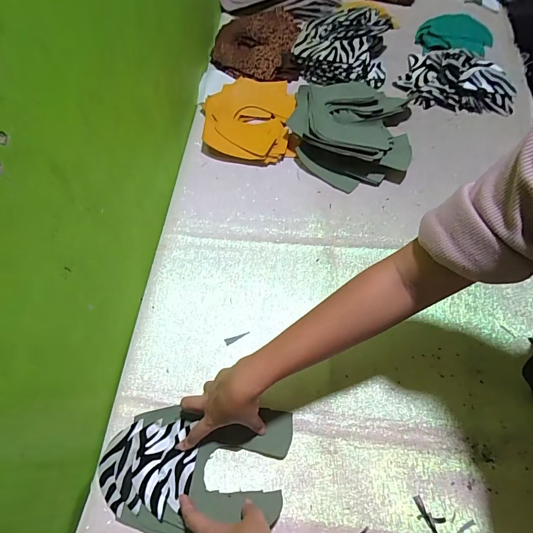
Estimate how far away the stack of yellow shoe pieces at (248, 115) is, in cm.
67.3
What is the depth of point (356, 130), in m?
0.60
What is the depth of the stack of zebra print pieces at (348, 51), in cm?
70.3
